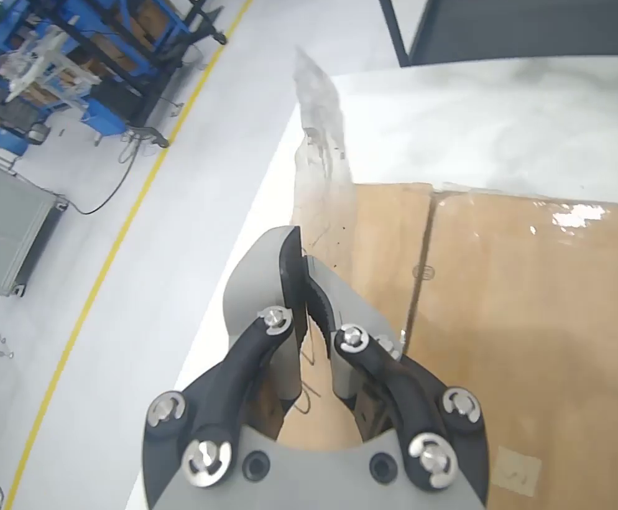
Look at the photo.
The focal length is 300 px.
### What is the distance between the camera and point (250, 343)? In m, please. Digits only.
0.087

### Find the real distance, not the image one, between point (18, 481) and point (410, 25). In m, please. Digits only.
3.400

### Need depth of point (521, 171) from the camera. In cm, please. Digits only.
33.9

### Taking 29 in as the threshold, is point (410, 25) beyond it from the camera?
Yes.

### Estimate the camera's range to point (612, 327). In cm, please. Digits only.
13.9

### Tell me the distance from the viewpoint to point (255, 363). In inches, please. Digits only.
3.2

